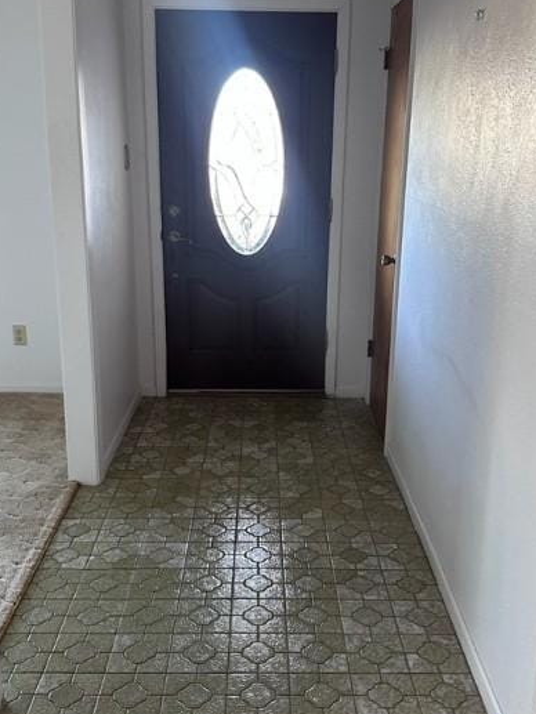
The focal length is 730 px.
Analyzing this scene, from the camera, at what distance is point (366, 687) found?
2.01 meters

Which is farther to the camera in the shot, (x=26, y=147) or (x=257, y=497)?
(x=26, y=147)

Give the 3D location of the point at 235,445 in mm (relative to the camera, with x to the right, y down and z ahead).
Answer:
(-154, 420, 3480)

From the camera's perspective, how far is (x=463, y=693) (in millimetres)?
1992

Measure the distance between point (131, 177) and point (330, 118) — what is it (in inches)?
42.1

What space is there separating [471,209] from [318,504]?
4.57 feet

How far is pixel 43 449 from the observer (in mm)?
3446

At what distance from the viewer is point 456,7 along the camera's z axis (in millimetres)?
2280

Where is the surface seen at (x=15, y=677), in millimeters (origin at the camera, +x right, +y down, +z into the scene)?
(-696, 884, 2041)

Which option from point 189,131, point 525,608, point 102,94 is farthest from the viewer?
point 189,131

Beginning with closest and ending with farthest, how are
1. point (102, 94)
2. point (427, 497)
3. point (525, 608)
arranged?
point (525, 608) < point (427, 497) < point (102, 94)

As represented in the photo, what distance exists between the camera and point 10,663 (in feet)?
6.86

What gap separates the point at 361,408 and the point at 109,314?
4.81 feet

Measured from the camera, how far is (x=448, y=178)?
239 centimetres

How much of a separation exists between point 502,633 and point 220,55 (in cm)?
294

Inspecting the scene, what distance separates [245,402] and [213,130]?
4.78 feet

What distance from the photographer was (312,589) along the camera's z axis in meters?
2.42

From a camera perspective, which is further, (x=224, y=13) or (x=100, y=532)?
(x=224, y=13)

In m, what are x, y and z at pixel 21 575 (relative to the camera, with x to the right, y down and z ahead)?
(-0.83, 0.73, 2.47)

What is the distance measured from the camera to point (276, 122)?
12.2 ft

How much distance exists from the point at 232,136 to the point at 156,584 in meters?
2.31

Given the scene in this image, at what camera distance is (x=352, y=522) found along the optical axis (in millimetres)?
2837

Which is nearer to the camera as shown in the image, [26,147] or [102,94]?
[102,94]
